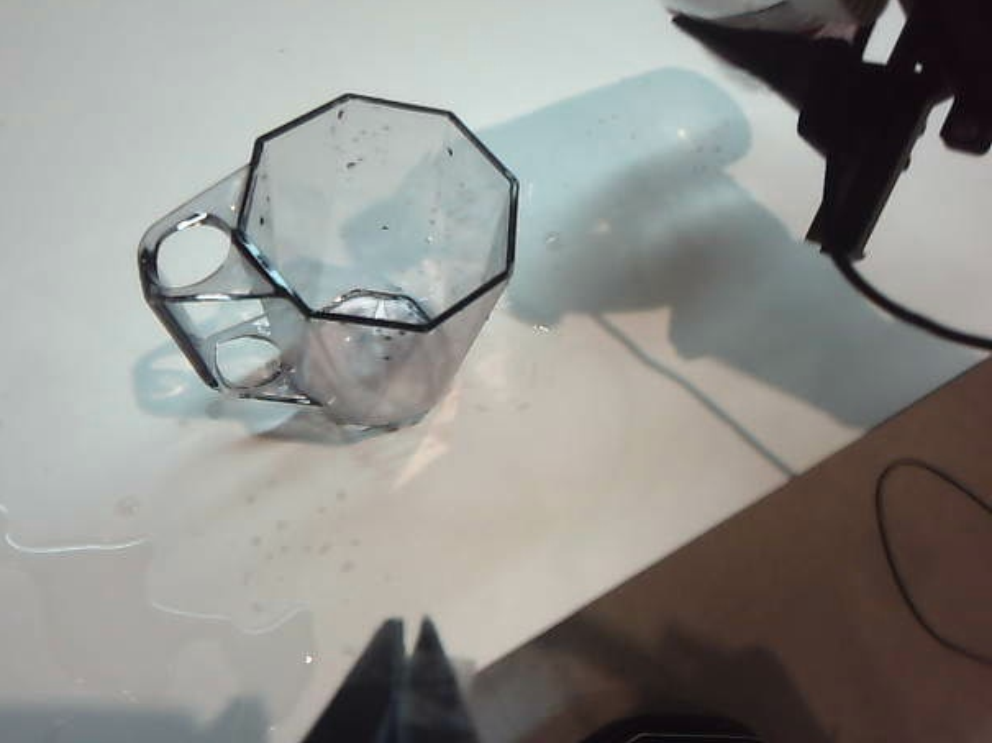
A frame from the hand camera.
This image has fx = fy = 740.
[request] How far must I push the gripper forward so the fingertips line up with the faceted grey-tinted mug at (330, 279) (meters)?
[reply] 0.21 meters in the pointing direction.
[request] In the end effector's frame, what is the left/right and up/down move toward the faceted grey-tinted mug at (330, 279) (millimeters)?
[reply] Shift 54 millimeters left and 42 millimeters down.
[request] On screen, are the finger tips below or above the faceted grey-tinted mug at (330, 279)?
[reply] The finger tips appear below the faceted grey-tinted mug at (330, 279) in the picture.
